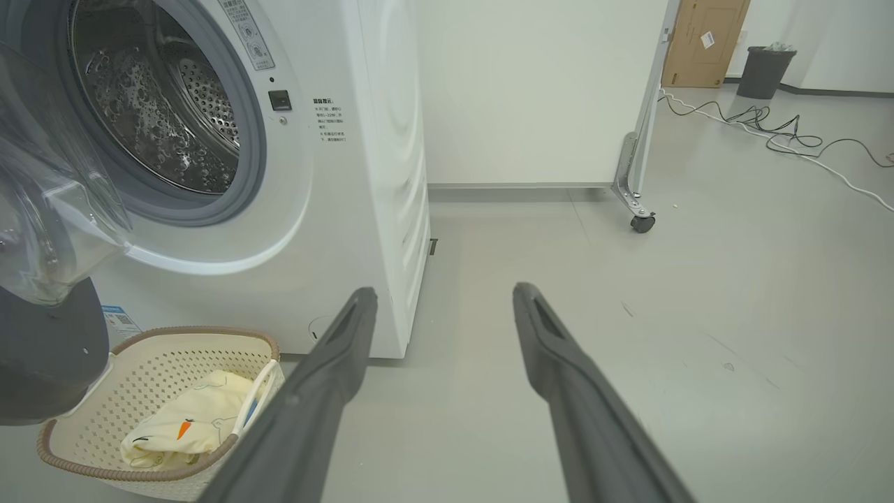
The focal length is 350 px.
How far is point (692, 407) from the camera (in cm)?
54.0
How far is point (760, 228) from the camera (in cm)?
92.5
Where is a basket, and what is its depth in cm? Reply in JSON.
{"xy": [169, 357], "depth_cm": 55.7}
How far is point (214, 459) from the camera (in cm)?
37.5
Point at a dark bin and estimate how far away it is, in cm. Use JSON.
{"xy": [768, 61], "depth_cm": 194.4}
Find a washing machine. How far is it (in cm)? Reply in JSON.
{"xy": [243, 98], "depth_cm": 37.6}
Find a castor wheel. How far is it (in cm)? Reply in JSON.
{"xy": [640, 222], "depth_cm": 92.1}
